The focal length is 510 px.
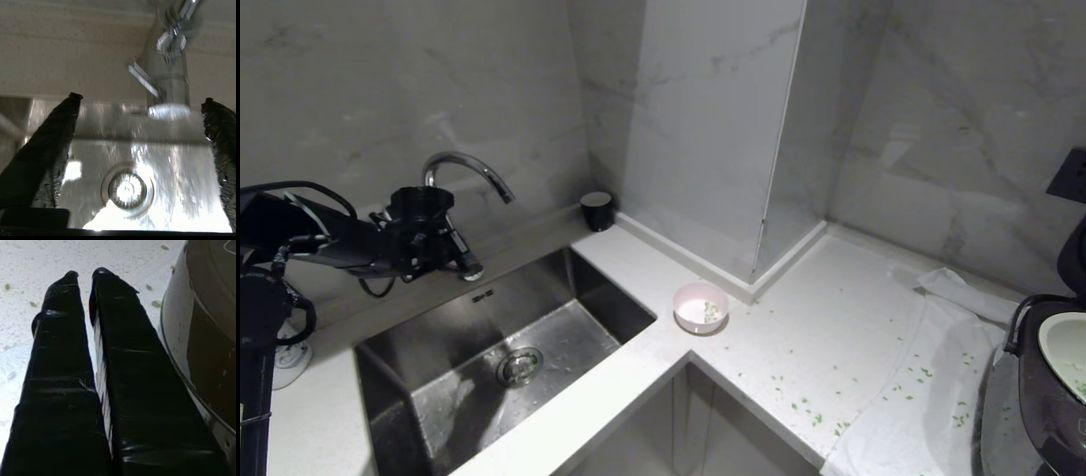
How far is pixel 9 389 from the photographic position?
1.262ft

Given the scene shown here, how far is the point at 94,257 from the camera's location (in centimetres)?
51.4

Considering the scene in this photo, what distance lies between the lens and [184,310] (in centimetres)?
21.4

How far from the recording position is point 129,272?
50.0 cm

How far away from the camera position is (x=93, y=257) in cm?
51.4

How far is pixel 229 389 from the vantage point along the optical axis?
19.9cm

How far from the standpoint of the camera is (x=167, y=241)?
542 mm

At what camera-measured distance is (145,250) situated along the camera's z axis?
52.9cm
